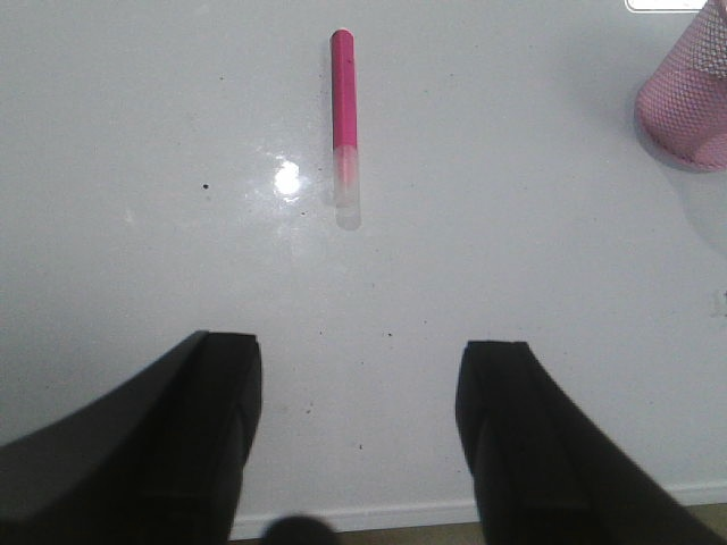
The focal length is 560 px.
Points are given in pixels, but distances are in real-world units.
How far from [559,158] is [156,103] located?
10.33 inches

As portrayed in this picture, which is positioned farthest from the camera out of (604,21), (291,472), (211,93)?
(604,21)

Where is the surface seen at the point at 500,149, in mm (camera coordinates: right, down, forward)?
(87, -63, 359)

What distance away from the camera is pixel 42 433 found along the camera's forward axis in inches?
3.01

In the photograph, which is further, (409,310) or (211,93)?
(211,93)

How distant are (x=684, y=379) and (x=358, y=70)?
273 mm

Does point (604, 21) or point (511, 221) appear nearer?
point (511, 221)

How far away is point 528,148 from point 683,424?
0.592ft

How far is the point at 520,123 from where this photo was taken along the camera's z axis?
368 mm

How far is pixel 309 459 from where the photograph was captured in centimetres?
27.7

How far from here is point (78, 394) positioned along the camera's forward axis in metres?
0.286

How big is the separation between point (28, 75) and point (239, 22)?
14.3cm

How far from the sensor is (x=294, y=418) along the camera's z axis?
0.285 m

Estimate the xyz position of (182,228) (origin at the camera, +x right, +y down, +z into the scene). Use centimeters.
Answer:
(-10.6, -1.1, 32.6)

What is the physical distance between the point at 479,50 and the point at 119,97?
24.5 centimetres

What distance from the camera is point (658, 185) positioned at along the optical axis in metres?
0.352

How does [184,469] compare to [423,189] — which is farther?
[423,189]

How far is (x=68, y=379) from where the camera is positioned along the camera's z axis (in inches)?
11.38

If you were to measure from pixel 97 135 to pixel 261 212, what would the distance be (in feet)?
0.388

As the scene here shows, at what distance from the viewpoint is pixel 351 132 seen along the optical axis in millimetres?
349

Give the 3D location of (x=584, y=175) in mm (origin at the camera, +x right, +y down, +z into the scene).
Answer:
(139, -45, 354)

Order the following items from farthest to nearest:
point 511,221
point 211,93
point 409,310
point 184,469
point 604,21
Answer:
point 604,21
point 211,93
point 511,221
point 409,310
point 184,469

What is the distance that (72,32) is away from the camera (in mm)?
389
